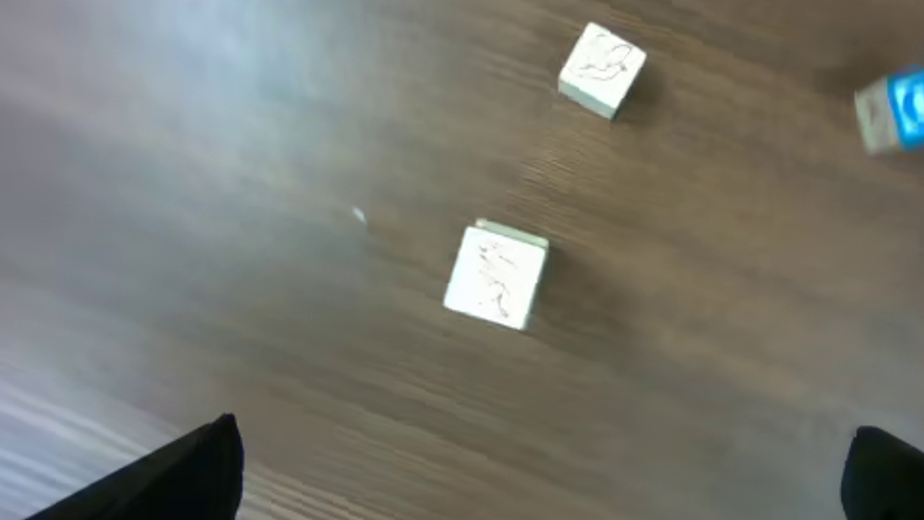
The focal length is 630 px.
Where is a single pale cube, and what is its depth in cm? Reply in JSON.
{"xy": [603, 70], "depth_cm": 28.7}
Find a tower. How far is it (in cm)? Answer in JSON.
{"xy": [497, 276], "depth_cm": 22.7}
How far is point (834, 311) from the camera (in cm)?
31.5
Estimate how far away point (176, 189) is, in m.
0.318
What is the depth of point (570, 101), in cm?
31.7
